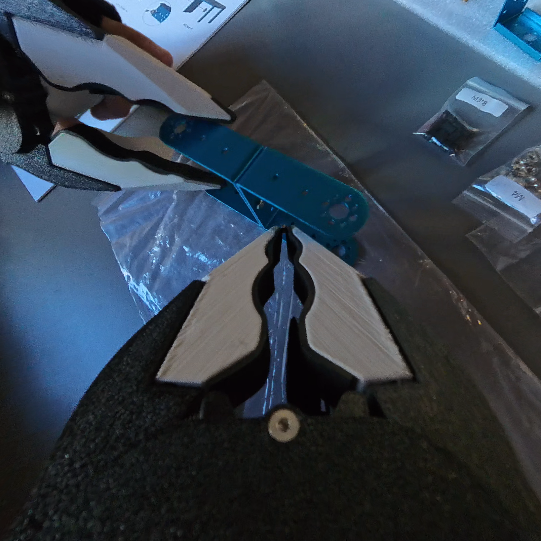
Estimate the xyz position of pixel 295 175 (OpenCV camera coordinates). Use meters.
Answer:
(0.013, -0.046, 0.124)

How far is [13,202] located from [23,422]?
0.188 metres

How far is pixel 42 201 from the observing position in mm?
247

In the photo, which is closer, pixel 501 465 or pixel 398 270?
pixel 501 465

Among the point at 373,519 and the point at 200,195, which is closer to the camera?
the point at 373,519

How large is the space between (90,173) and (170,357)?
0.154 meters

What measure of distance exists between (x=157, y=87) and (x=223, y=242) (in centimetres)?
9.5

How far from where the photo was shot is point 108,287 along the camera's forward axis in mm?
207

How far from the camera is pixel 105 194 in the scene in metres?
0.230

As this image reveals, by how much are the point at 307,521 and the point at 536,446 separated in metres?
0.148

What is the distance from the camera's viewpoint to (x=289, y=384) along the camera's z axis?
158mm

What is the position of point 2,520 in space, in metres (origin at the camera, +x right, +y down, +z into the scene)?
(-0.165, 0.154, 0.187)

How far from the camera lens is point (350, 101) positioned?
0.188 metres

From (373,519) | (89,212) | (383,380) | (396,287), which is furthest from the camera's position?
(89,212)

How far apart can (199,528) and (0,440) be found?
0.246 metres

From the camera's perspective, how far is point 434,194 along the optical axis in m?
0.157

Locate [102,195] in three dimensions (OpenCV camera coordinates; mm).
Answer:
(-139, -64, 230)

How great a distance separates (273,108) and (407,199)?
127 mm

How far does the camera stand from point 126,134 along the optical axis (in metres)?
0.240

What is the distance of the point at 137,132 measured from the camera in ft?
0.776

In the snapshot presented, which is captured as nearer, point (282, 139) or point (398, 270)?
point (398, 270)

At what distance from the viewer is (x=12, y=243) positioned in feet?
0.802

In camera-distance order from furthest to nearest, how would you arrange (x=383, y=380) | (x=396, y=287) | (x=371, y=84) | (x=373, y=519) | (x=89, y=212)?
1. (x=89, y=212)
2. (x=371, y=84)
3. (x=396, y=287)
4. (x=383, y=380)
5. (x=373, y=519)
